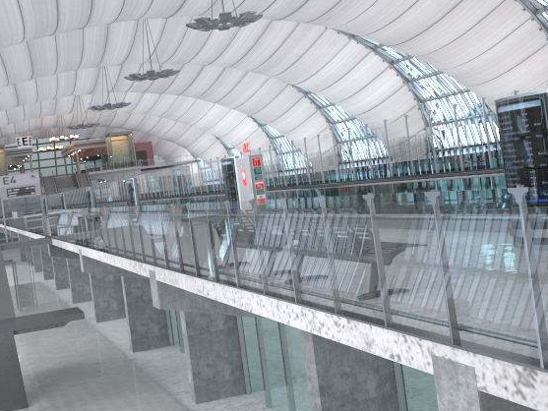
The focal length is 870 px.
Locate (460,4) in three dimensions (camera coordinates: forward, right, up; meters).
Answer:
(53.34, 11.39, 12.28)

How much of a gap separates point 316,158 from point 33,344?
21233 millimetres

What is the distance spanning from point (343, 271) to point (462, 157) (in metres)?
10.1

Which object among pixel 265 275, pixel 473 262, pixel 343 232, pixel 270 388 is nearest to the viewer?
pixel 473 262

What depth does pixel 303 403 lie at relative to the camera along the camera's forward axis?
2183 cm

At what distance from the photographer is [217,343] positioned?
2597cm

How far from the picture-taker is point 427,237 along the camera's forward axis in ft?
20.1

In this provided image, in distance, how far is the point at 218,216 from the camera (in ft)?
35.9

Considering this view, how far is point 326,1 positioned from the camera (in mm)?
53112

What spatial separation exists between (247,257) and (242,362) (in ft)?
54.3

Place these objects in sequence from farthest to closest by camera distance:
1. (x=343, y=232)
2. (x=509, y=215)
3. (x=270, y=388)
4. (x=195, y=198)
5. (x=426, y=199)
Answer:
(x=195, y=198) → (x=270, y=388) → (x=343, y=232) → (x=426, y=199) → (x=509, y=215)

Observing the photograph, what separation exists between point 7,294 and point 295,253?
21907mm

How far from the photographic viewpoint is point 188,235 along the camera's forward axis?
494 inches

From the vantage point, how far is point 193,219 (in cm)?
1217

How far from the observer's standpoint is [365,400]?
16.5 metres

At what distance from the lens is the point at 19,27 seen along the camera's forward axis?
47128 mm

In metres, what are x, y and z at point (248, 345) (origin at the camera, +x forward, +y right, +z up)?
(25.56, -0.75, -4.06)

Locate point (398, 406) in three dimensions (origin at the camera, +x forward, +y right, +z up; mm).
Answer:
(16720, 2334, -3768)

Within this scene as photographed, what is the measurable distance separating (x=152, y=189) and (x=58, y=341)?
29.8ft

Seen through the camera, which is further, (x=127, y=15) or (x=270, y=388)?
(x=127, y=15)

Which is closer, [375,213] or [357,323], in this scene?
[375,213]

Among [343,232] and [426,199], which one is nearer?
[426,199]

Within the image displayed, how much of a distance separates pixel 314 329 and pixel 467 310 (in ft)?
9.31
